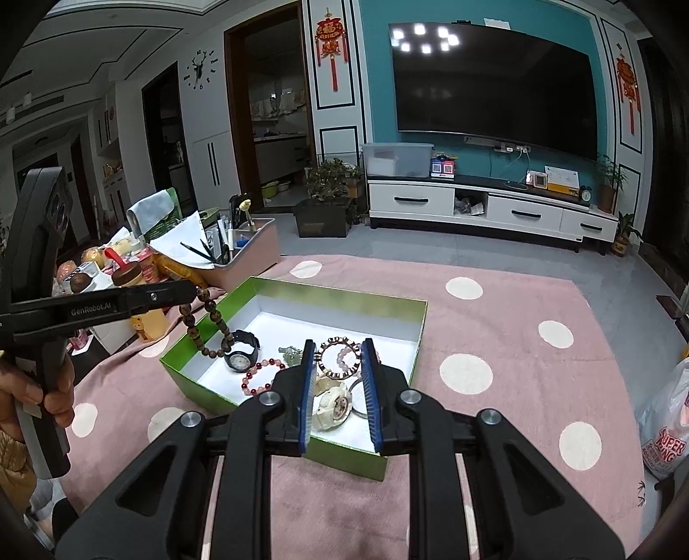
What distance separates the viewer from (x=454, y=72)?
131.6 centimetres

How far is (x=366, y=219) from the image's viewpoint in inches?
79.42

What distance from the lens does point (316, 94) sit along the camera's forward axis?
176.9 centimetres

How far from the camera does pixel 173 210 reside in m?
0.613

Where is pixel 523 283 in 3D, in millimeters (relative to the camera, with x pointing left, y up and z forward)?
(-366, -6, 440)

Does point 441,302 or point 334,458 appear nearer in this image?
point 334,458

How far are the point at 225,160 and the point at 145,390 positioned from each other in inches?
105.39

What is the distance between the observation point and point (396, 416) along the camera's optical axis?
0.071 m

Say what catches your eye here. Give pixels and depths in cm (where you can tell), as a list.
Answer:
- brown bead bracelet [206,323]
- black watch [241,353]: 31.8 cm

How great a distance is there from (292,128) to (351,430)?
4.256 meters

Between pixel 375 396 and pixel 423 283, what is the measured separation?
42.9cm

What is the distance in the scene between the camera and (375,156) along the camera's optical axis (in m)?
1.659

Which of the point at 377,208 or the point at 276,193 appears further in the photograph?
the point at 276,193

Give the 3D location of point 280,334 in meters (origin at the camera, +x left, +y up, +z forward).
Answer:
(0.092, -0.084, 0.393)

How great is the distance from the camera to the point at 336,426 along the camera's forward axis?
25.5 cm

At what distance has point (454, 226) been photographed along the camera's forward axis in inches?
68.00

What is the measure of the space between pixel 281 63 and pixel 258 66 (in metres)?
0.370

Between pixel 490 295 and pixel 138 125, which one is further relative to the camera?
pixel 138 125
